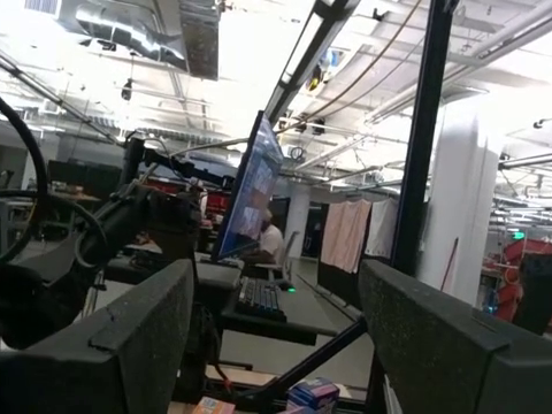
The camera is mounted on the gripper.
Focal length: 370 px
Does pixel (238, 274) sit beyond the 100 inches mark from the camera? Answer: No.
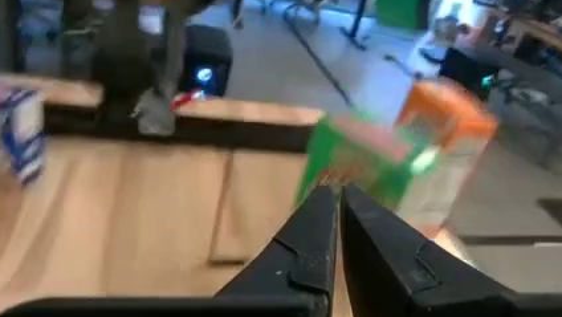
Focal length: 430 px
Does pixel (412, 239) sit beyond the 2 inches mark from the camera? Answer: Yes.
